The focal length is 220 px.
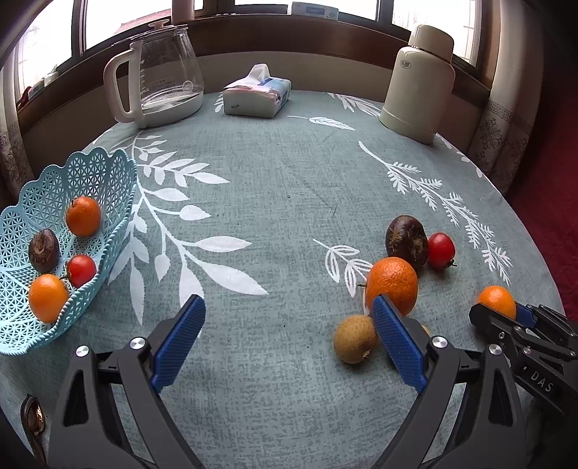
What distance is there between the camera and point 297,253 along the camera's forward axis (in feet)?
0.531

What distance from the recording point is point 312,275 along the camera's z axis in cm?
15.2

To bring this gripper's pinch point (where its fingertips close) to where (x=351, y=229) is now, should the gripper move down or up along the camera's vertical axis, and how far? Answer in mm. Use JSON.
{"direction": "up", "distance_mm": 40}

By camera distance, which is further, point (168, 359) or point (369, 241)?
point (369, 241)

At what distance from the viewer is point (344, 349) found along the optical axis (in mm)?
105

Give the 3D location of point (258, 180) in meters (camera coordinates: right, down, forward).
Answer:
(-0.028, -0.056, 0.214)

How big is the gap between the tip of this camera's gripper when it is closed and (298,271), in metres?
0.026

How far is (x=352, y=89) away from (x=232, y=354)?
26.69 inches

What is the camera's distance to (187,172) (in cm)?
21.7

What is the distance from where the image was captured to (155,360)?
0.060 meters

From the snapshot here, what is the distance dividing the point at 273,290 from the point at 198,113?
37.5cm

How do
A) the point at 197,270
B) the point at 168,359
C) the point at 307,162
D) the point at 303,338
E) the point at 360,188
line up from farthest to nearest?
the point at 307,162, the point at 360,188, the point at 197,270, the point at 303,338, the point at 168,359

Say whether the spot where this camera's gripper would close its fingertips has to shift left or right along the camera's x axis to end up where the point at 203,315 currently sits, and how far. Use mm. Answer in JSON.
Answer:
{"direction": "left", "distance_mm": 44}

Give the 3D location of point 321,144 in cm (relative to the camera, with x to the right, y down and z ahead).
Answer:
(4.5, -11.9, 26.8)

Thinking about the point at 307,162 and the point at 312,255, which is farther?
the point at 307,162

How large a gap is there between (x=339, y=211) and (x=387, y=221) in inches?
1.87

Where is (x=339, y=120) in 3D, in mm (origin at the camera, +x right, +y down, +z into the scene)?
(92, -201, 340)

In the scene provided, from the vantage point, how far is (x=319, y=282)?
148 mm

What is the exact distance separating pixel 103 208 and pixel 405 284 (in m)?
0.262

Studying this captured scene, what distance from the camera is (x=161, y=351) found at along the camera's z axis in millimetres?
65

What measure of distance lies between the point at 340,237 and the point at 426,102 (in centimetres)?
34.1

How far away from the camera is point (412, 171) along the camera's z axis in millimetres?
255

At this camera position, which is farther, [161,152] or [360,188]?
[161,152]

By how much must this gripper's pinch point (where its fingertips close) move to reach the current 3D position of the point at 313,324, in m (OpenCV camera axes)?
(0.016, 0.019, -0.003)

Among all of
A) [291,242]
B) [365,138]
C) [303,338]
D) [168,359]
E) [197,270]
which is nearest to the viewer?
[168,359]

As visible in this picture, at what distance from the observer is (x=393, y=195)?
0.713ft

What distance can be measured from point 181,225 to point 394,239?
168 millimetres
